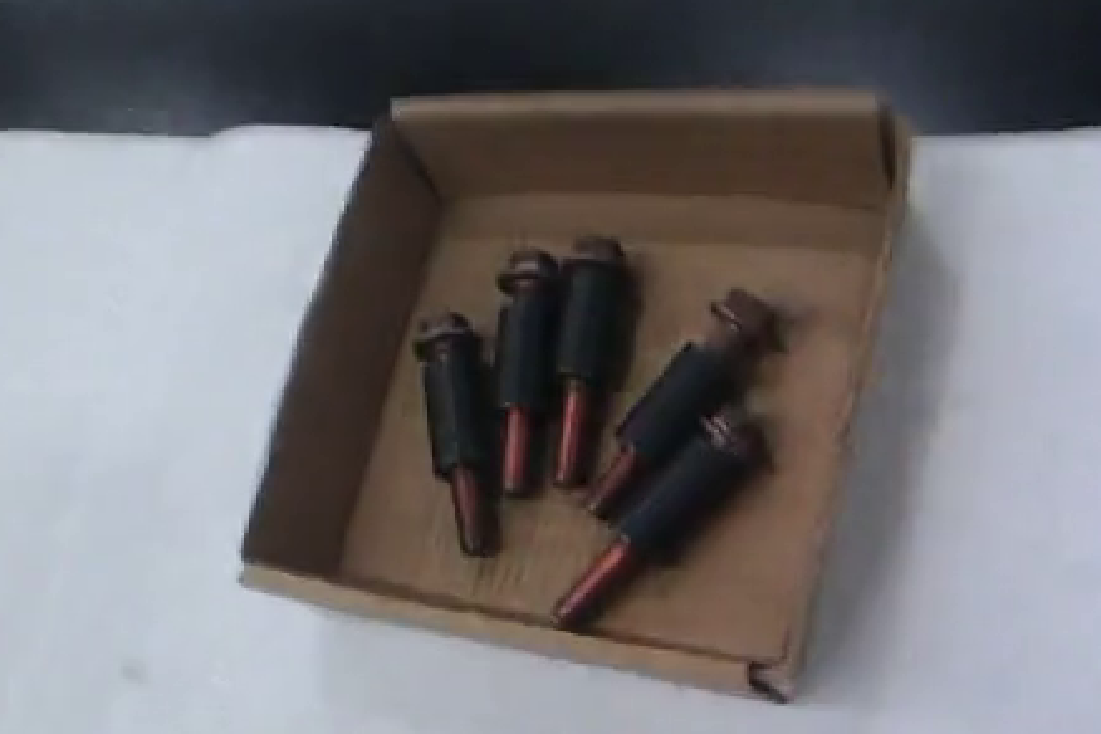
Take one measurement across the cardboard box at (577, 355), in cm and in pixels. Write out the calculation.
Physical size ≈ 15.5 cm
Edge pixels: (516, 644), (634, 94)
Apparent size = √((634 − 516)² + (644 − 94)²) = 563 px
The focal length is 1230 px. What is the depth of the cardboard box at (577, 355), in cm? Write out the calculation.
Distance from the camera = focal length × physical size / apparent size = 1230 × 15.5 / 563 = 33.9 cm
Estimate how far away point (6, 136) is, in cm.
50.2
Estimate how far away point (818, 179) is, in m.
0.340
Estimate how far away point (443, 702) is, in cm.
35.2
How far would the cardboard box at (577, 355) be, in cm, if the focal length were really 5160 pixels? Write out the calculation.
Distance from the camera = focal length × physical size / apparent size = 5160 × 15.5 / 563 = 142.1 cm
